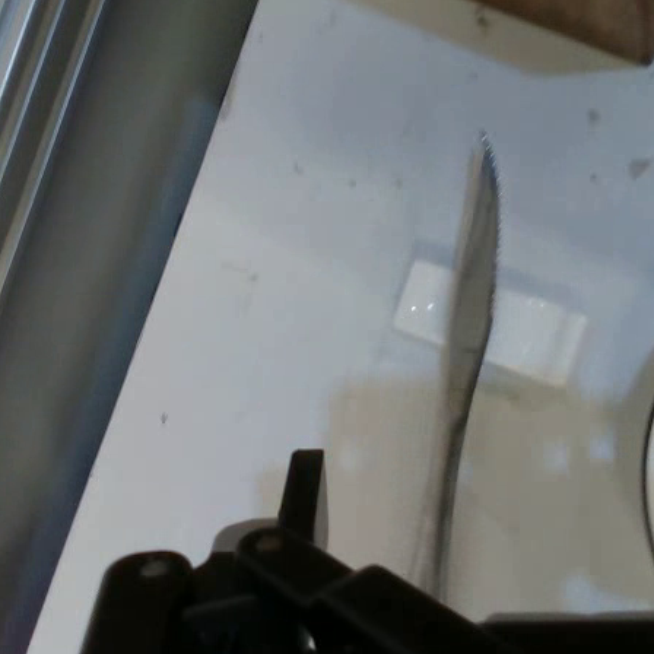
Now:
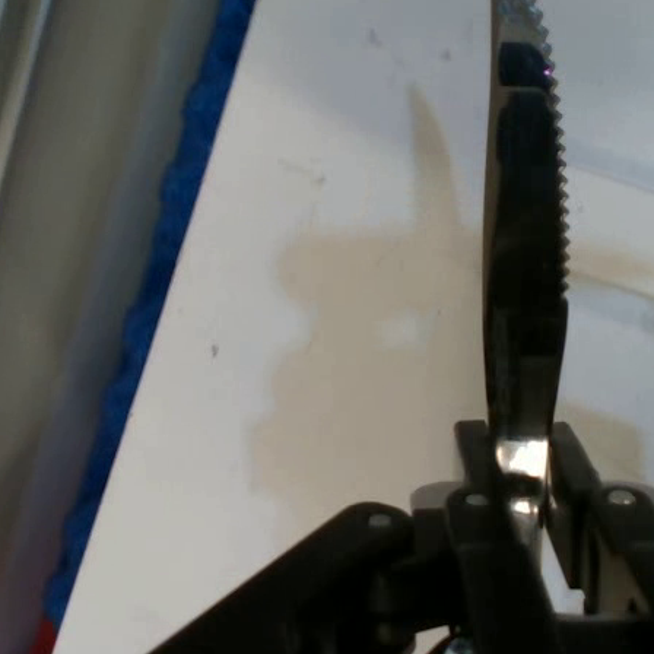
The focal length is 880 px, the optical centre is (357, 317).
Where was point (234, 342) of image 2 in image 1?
[180, 412]
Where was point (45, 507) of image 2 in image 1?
[35, 599]
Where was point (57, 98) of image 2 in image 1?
[64, 221]
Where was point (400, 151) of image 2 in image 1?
[317, 256]
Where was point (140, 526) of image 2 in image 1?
[94, 575]
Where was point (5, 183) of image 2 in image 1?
[10, 286]
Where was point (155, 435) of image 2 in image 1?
[111, 493]
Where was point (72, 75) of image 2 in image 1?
[78, 202]
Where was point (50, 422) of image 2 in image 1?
[43, 514]
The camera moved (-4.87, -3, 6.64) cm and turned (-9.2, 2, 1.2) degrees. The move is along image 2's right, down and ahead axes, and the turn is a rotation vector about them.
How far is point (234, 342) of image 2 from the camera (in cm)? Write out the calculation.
Same point in image 1: (180, 412)
Lens distortion: small
Without the rotation = (180, 412) rotated by (9.2, -2, -1.2) degrees = (149, 274)
Parallax in x = 149 - 234 = -85 px
Pixels from centre = 149 - 357 = -208 px
Depth = (focal length * move right - pixels from centre * move ahead) / parallax = (880 * (-4.87) - (-208) * 6.64) / (-85) = (-4285.6 - (-1381.12)) / (-85) = -2904.48 / (-85) = 34.2 cm
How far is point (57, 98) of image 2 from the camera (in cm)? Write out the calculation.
Same point in image 1: (64, 221)
Lens distortion: small
Without the rotation = (64, 221) rotated by (9.2, -2, -1.2) degrees = (16, 79)
Parallax in x = 16 - 57 = -41 px
Pixels from centre = 16 - 357 = -341 px
Depth = (focal length * move right - pixels from centre * move ahead) / parallax = (880 * (-4.87) - (-341) * 6.64) / (-41) = (-4285.6 - (-2264.24)) / (-41) = -2021.36 / (-41) = 49.3 cm
